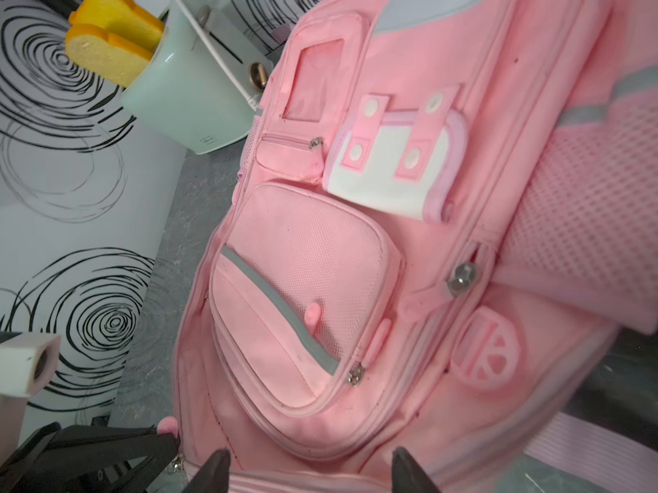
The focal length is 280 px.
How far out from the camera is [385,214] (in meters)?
0.182

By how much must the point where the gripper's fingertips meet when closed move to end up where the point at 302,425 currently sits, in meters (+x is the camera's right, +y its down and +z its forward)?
(-0.014, 0.057, 0.084)

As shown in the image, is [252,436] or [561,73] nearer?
[561,73]

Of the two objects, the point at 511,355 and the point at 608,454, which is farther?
the point at 608,454

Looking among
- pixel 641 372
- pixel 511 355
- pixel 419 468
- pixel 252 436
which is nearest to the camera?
pixel 419 468

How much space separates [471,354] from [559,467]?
3.81 inches

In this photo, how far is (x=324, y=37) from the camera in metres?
0.259

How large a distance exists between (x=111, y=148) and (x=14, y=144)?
0.131m

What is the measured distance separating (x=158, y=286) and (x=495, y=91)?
0.611m

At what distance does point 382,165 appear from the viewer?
18.4 centimetres

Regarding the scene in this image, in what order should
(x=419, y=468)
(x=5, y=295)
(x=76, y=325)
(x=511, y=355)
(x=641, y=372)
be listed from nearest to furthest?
(x=419, y=468) < (x=511, y=355) < (x=641, y=372) < (x=5, y=295) < (x=76, y=325)

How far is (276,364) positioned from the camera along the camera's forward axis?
7.68 inches

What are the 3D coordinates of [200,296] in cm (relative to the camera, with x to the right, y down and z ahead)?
(-13.7, 5.0, 28.5)

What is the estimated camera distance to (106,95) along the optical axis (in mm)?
514

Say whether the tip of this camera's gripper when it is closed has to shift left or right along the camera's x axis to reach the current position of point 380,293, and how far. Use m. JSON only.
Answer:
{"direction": "right", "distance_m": 0.033}

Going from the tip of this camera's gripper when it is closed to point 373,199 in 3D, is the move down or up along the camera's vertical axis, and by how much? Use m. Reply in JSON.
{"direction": "up", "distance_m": 0.080}

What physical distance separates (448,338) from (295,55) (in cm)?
27.8

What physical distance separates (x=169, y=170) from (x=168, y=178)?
0.058ft

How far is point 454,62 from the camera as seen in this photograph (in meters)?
0.166

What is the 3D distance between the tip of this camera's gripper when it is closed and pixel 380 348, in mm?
75

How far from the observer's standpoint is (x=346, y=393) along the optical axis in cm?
16.7

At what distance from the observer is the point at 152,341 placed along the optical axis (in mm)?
514

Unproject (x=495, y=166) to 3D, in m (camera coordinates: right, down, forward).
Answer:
(0.082, -0.037, 0.143)

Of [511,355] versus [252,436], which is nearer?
[511,355]

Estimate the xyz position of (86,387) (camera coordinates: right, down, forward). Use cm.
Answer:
(-45.6, 24.7, 49.2)

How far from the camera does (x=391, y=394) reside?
15.3 centimetres

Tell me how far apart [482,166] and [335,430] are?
162mm
